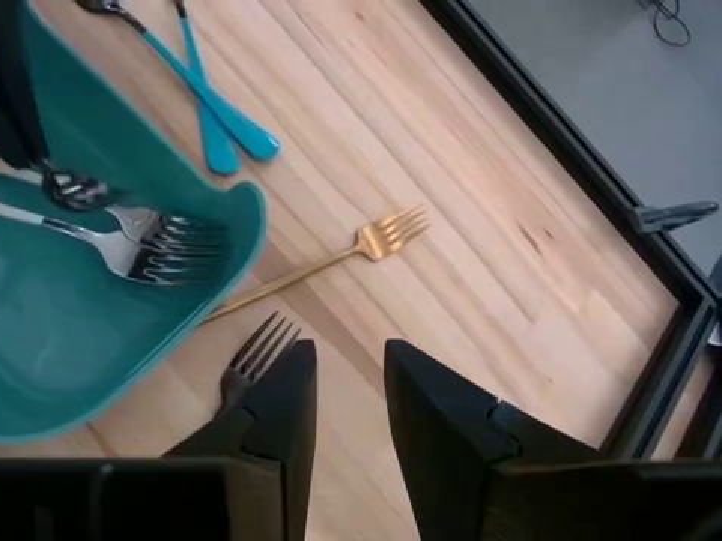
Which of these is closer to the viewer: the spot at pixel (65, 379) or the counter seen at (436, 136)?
The spot at pixel (65, 379)
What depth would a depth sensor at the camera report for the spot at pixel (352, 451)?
About 11.0 inches
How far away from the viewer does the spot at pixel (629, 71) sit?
About 82.1 inches
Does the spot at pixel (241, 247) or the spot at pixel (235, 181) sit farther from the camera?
The spot at pixel (235, 181)
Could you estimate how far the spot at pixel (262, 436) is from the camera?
About 2.4 inches
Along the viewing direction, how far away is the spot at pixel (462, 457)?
About 2.8 inches
